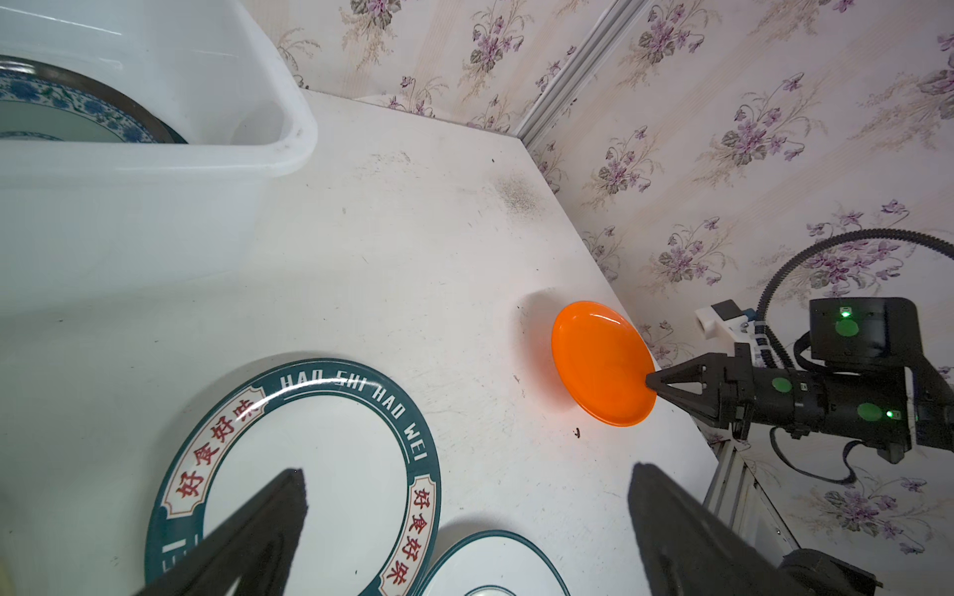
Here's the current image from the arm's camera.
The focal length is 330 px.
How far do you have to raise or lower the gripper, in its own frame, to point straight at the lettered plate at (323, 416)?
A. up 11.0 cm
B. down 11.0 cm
B
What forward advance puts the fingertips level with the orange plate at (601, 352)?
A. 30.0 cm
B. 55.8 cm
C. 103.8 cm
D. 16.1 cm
A
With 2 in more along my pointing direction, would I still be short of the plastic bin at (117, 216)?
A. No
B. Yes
B
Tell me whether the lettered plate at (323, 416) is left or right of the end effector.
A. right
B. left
B
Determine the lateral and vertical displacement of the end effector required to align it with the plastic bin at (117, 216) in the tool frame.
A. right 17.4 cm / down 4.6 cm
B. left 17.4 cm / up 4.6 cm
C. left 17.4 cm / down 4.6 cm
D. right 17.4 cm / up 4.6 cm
B
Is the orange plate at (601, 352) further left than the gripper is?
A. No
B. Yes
A
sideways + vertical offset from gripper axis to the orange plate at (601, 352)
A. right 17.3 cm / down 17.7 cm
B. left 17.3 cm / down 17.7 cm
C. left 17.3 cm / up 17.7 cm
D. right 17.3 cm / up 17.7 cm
A
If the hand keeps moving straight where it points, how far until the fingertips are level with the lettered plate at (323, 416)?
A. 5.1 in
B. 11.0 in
A
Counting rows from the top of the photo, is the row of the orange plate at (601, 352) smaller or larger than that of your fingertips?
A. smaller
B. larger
A
